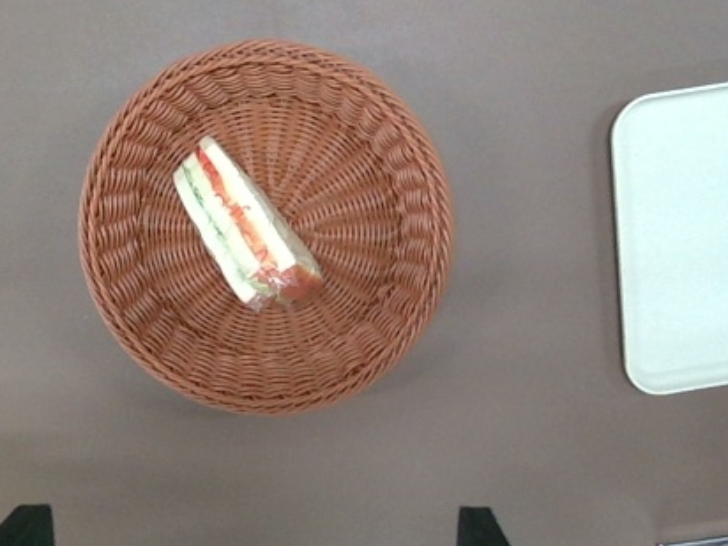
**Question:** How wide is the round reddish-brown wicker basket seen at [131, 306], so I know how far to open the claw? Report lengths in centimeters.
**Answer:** 29.0 cm

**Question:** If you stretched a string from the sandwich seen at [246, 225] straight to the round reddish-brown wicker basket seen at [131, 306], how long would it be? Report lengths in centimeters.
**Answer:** 13.8 cm

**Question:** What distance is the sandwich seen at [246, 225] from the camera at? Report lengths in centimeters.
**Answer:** 49.0 cm

